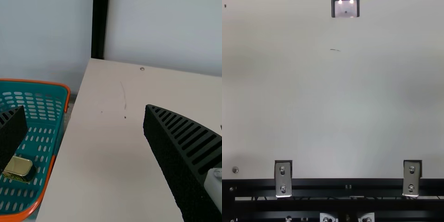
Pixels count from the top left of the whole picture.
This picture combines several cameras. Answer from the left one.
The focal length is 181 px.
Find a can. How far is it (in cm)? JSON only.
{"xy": [19, 165], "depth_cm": 51.6}
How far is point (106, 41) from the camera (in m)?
0.58
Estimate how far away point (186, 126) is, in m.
0.10
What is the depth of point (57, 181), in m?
0.33
